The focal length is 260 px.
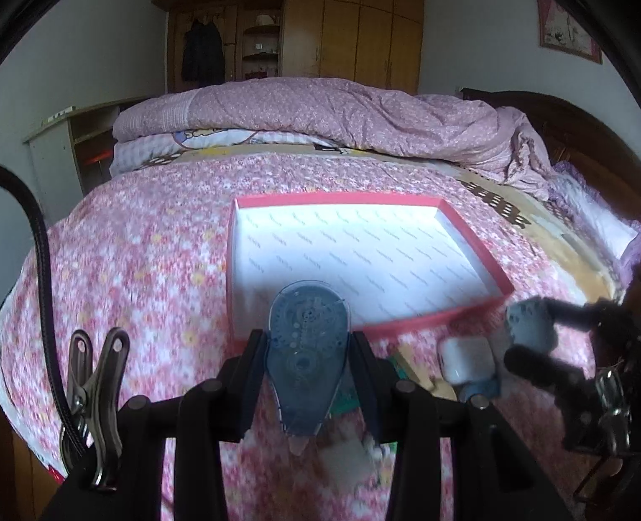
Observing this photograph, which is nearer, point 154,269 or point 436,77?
point 154,269

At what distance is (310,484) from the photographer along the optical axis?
118 mm

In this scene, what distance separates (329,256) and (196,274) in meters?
0.13

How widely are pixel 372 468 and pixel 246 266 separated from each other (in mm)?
204

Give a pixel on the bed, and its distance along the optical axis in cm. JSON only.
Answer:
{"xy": [149, 244], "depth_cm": 24.3}

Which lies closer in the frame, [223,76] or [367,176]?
[367,176]

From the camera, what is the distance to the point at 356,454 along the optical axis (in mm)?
136

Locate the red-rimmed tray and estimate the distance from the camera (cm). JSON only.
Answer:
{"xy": [336, 199], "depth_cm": 29.5}

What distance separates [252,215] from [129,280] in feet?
0.50

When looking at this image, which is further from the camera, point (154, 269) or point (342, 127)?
point (342, 127)

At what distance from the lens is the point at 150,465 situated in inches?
1.60

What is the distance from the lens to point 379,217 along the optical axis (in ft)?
1.07

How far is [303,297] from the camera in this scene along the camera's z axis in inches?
4.95

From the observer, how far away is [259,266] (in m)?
0.24

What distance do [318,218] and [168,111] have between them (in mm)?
677

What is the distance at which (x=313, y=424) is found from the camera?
9.5cm

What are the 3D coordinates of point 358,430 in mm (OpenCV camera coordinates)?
(28, 118, 149)

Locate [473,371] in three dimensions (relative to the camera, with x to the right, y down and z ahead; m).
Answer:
(0.129, 0.090, 0.172)

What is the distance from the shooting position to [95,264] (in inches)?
8.32
